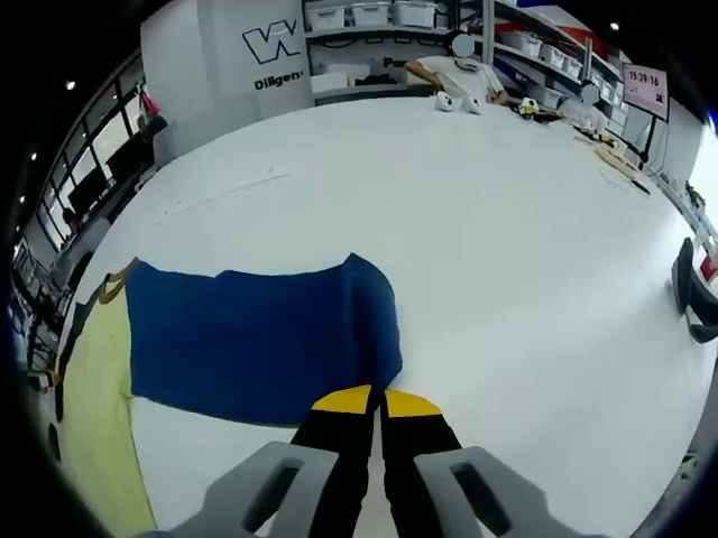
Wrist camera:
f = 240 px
Query: How far into the scene is the point @ (258, 337), counting from the camera? Roughly is fine.
Result: 142 millimeters
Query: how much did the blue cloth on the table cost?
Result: Can't tell the blue cloth's price from a photo.
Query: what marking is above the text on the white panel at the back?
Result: a dark W-shaped logo
Query: Work out how far the point @ (258, 337) is from the white tabletop @ (505, 224). Roughly is fine.
Result: 239 millimeters
Query: Does the camera see the surface at (565, 224) from a shorter distance than the surface at (471, 365)? Yes or no?
Result: no
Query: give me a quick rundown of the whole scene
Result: A gripper with yellow-marked black fingers is over a white table, right by a blue piece of fabric. A pale yellow garment with a dark edge is on the left. Shelves with bins and a small screen are in the background of what looks like a workshop or lab.
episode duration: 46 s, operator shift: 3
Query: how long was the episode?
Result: 46 s
Query: How far back is the white tabletop @ (505, 224) relative to the surface at (206, 423), as seen by the camera? Roughly is fine.
Result: 94 millimeters
